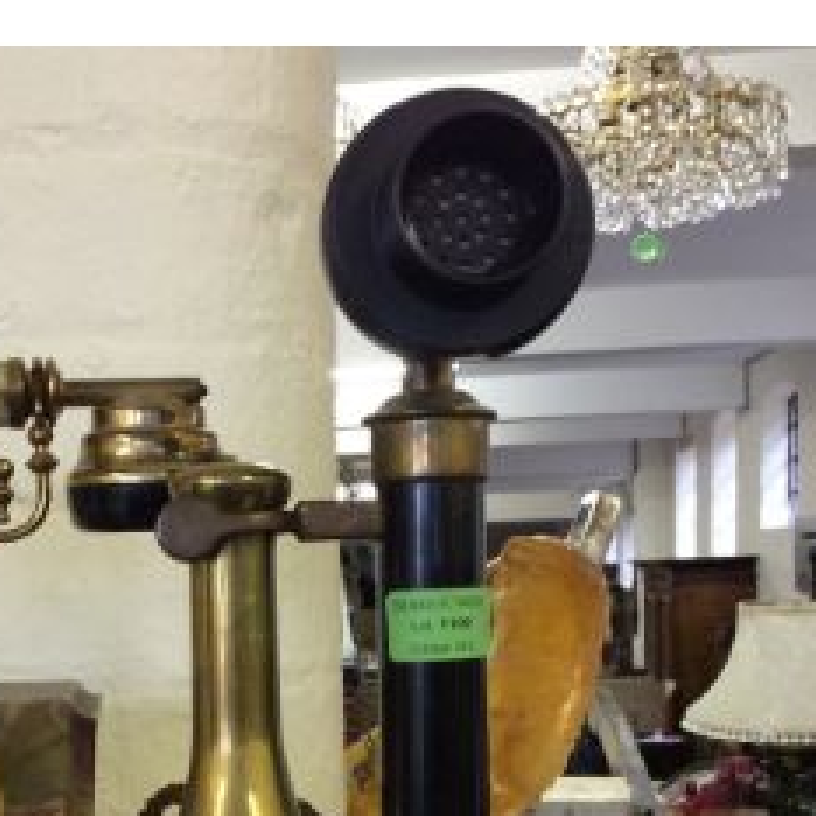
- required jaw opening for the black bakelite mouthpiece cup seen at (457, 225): 7.4 cm
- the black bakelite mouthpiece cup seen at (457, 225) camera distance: 60.7 cm
